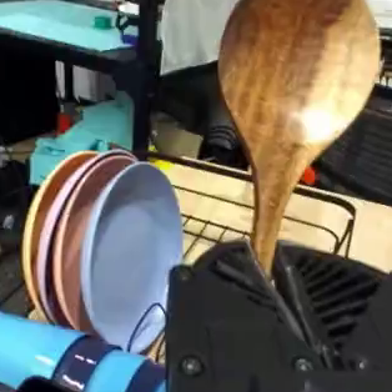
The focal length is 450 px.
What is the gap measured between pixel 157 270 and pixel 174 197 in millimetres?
79

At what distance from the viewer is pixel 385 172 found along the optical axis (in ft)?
4.63

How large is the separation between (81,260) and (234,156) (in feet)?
7.25

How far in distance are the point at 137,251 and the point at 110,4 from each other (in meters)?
2.15

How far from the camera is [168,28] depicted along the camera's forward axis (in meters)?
1.43

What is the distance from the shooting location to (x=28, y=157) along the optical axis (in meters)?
2.22

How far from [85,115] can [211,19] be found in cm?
77.8

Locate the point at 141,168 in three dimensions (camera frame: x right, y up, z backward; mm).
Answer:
(-51, 25, -424)

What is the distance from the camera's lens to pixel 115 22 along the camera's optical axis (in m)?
1.94

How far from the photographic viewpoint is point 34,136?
2267mm

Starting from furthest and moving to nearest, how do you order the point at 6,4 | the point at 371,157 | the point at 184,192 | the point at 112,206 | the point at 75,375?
the point at 6,4, the point at 371,157, the point at 184,192, the point at 112,206, the point at 75,375

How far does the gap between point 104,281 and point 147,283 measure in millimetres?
74

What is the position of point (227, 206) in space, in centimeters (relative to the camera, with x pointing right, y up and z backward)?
(4.9, -1.7, -71.8)

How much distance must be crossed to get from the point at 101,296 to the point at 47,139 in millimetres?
1810

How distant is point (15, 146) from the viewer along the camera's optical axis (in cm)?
222.3

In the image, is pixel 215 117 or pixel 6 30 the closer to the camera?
pixel 6 30

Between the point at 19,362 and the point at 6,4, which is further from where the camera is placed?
the point at 6,4

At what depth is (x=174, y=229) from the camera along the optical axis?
1.623 feet

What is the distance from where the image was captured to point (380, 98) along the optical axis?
1.27m

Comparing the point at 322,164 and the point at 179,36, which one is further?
the point at 322,164

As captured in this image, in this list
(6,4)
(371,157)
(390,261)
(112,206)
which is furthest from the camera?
(6,4)

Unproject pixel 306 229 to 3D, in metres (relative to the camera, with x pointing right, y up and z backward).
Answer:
(0.163, -0.049, -0.687)

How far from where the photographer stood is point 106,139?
2015 mm
